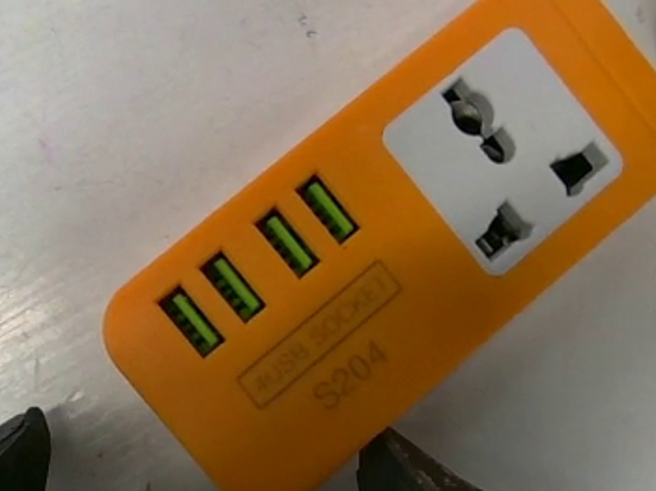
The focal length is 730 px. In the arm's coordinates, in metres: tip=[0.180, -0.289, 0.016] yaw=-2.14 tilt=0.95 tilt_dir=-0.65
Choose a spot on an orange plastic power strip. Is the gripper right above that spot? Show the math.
Orange plastic power strip: at (322, 301)
Going straight down, the gripper lands at: (201, 435)
Gap right in the image: about 0.018 m
Gap up in the image: about 0.025 m
Image right, in the arm's axes = (cos(yaw), sin(yaw)) = (cos(-2.14), sin(-2.14)) = (-0.539, -0.842)
Image up, in the arm's axes = (-sin(yaw), cos(yaw)) = (0.842, -0.539)
Move = gap right * image right + gap up * image up = 0.018 * (-0.539, -0.842) + 0.025 * (0.842, -0.539) = (0.011, -0.029) m
New position = tip + move = (0.180, -0.289) + (0.011, -0.029) = (0.191, -0.318) m
Distance to move = sqrt(0.011^2 + (-0.029)^2) = 0.031 m
Lined up (within 0.02 m)? 0.031 >= 0.02, so no
